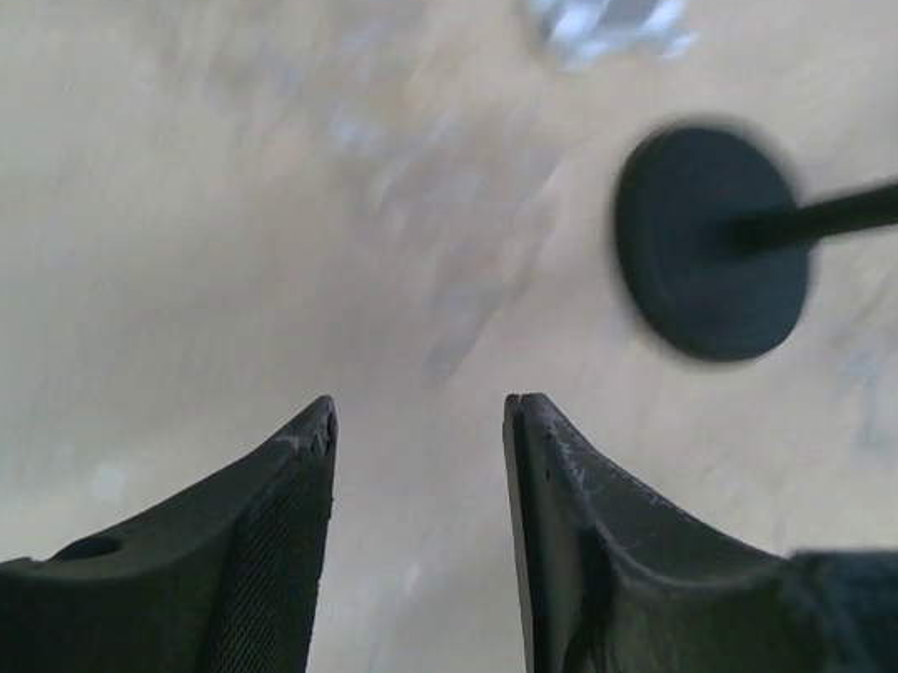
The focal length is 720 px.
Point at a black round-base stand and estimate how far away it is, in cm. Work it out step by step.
Position in the image: (720, 294)
Opposite edges: (674, 127), (746, 358)
Size in the image = √((746 - 674)² + (358 - 127)²) = 242 px
True size ≈ 10.5 cm
Depth = focal length · true size / size in the image = 720 · 10.5 / 242 = 31.2 cm
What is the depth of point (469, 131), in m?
0.280
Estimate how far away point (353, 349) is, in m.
0.250
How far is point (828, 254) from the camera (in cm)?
36.7
